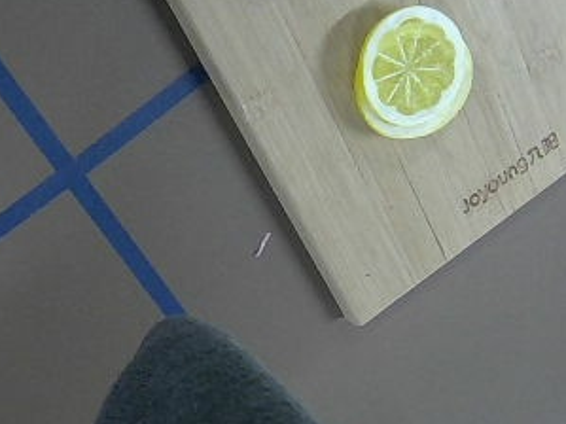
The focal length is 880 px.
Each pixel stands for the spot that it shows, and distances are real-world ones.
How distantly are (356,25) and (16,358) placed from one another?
0.237m

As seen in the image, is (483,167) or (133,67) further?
(483,167)

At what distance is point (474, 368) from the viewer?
562 millimetres

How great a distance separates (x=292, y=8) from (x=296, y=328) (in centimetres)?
17.6

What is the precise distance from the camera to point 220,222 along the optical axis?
18.07 inches

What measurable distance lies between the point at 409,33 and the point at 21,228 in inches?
8.25

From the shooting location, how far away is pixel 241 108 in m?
0.431

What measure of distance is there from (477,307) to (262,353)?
14.5 cm

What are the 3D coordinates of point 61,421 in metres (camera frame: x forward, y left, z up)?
(0.448, 0.116, -0.109)

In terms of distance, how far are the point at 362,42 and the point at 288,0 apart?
0.152 feet

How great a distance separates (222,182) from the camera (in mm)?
454

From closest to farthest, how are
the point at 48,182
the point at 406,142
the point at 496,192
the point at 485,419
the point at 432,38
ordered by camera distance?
the point at 48,182
the point at 432,38
the point at 406,142
the point at 496,192
the point at 485,419

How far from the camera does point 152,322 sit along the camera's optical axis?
45.6 cm

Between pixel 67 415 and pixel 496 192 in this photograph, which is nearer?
pixel 67 415

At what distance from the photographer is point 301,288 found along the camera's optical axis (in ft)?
1.611

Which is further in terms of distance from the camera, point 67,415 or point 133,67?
point 67,415

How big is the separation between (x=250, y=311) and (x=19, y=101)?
0.552 feet

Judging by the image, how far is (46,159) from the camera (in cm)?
41.0

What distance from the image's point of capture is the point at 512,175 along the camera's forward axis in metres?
0.514

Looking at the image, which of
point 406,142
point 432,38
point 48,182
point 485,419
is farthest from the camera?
point 485,419

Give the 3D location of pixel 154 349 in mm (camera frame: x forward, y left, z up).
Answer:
(193, 29, -31)

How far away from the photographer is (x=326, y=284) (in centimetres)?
49.6

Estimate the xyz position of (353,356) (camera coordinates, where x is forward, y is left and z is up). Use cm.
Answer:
(51.8, -4.1, -8.5)
